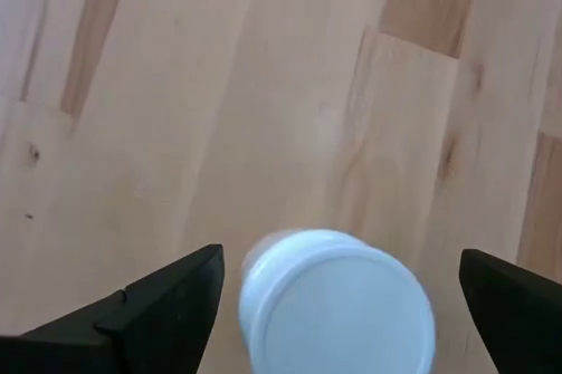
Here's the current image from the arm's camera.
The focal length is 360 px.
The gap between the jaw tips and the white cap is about 5 centimeters.
